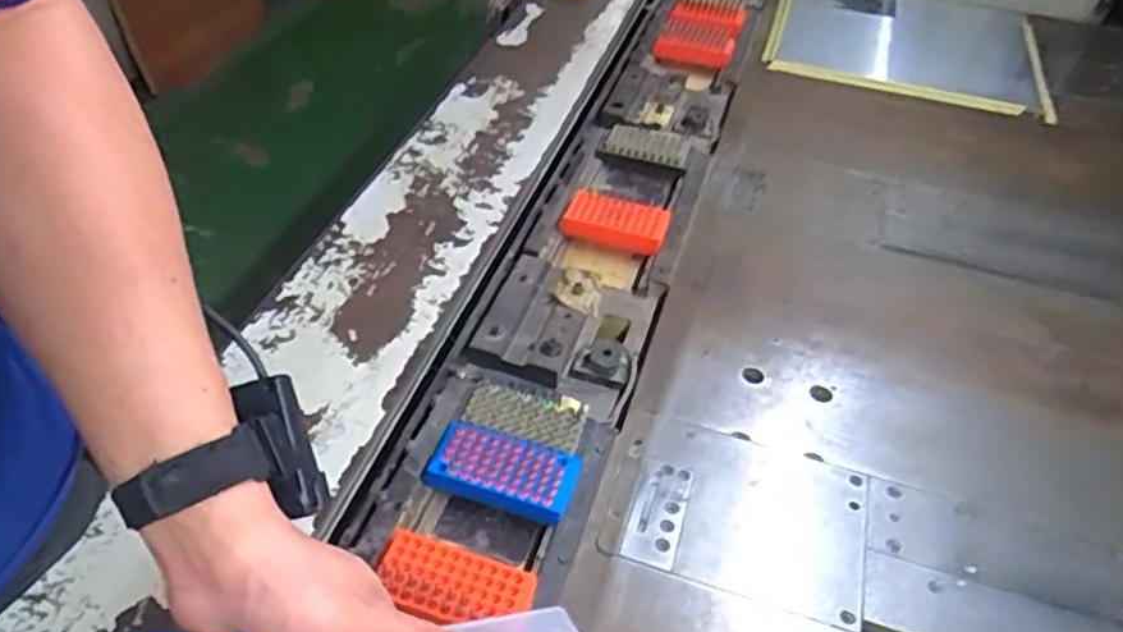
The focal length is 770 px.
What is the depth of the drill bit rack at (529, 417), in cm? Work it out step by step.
Edges: (468, 397), (582, 430)
True size ≈ 10.2 cm
Size in the image = √((582 − 468)² + (430 − 397)²) = 119 px
Distance from the camera = focal length × true size / size in the image = 770 × 10.2 / 119 = 66.0 cm
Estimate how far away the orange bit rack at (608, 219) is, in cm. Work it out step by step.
Edges: (564, 210), (666, 236)
True size ≈ 11.8 cm
Size in the image = √((666 − 564)² + (236 − 210)²) = 105 px
Distance from the camera = focal length × true size / size in the image = 770 × 11.8 / 105 = 86.5 cm
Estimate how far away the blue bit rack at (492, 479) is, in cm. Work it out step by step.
Edges: (435, 450), (572, 493)
True size ≈ 11.7 cm
Size in the image = √((572 − 435)² + (493 − 450)²) = 144 px
Distance from the camera = focal length × true size / size in the image = 770 × 11.7 / 144 = 62.6 cm
